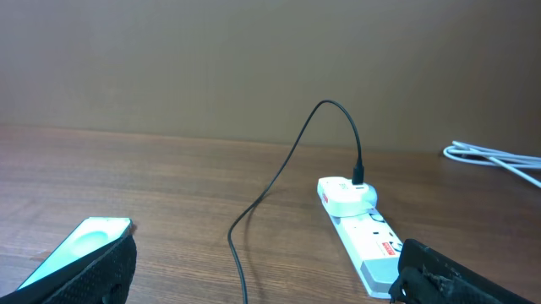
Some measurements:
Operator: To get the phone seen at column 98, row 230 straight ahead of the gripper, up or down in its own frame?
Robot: down
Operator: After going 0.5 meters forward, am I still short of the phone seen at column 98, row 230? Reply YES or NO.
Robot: NO
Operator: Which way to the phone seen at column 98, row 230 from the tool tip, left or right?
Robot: left
